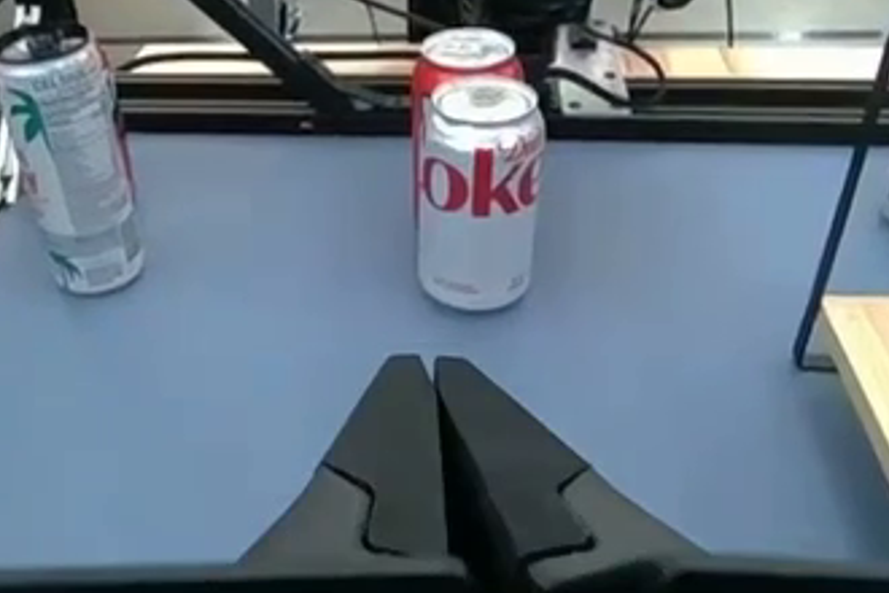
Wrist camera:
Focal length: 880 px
[request] The silver can @ (49, 60): how wide? In metres, please. No need to be exact. Digits only.
[reply] 0.06
[request] how far between the silver can @ (49, 60) and the red can @ (470, 52)
In metres, please. No need to be exact. Digits only.
[reply] 0.23
[request] What depth does the camera see the silver can @ (49, 60) at? In metres, please. No need to be exact. Digits only.
[reply] 0.45
[request] Give an estimate of the overall length of the silver can @ (49, 60). In metres, please. No need to be exact. Digits only.
[reply] 0.16
